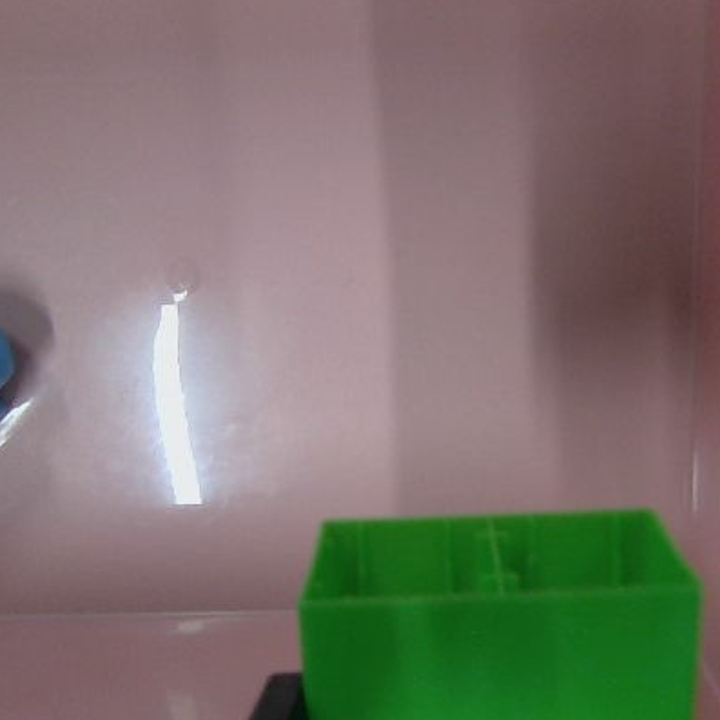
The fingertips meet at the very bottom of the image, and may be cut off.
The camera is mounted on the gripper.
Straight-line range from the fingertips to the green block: three centimetres.
